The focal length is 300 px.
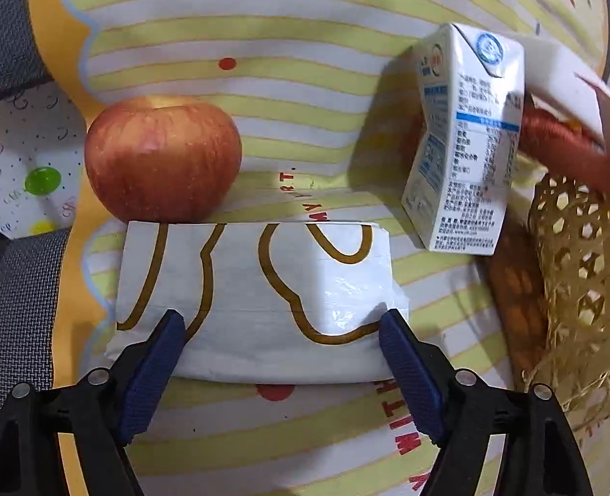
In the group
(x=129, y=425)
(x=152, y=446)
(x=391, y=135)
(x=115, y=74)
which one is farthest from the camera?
(x=391, y=135)

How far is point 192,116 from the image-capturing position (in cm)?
11.9

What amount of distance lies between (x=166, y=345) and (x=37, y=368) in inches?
2.99

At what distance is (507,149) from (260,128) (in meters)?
0.136

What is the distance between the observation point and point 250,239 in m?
0.123

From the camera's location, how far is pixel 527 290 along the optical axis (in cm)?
12.5

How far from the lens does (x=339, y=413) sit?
100mm

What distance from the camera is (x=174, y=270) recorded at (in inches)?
4.43

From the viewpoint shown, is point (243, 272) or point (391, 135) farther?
point (391, 135)

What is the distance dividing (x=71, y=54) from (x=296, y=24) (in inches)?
4.43

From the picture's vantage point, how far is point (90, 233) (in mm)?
133

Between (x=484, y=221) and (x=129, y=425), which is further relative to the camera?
(x=484, y=221)

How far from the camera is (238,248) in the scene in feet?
0.395

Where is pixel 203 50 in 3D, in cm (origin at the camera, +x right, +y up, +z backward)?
(-4.8, 9.6, -11.7)

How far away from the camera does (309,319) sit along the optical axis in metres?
0.111

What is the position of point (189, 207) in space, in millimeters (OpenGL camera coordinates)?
(-51, 18, -127)

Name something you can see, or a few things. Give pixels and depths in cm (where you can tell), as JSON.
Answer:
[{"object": "wicker basket", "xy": [595, 297]}, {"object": "red apple", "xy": [162, 160], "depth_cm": 11.0}, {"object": "white milk carton", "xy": [464, 141], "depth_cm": 10.8}, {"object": "striped yellow chair cover", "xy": [278, 4], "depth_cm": 10.5}]

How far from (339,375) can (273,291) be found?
0.041 m
